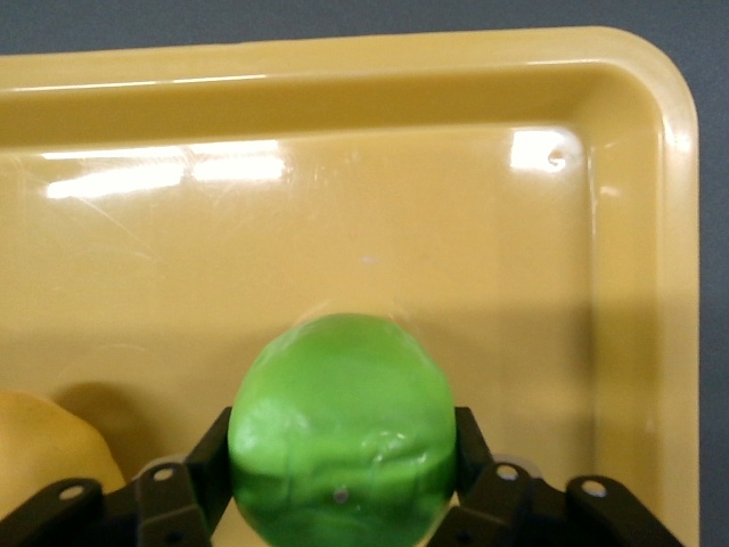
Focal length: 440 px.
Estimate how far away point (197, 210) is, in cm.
18.2
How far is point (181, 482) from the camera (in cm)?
10.8
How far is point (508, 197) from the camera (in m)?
0.18
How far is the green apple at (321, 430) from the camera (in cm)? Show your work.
Physical size ≈ 6.2 cm
Endpoints: (229, 430), (455, 430)
Size in the image = 455 - 229 = 226 px
Depth = focal length · physical size / size in the image = 440 · 6.2 / 226 = 12.1 cm
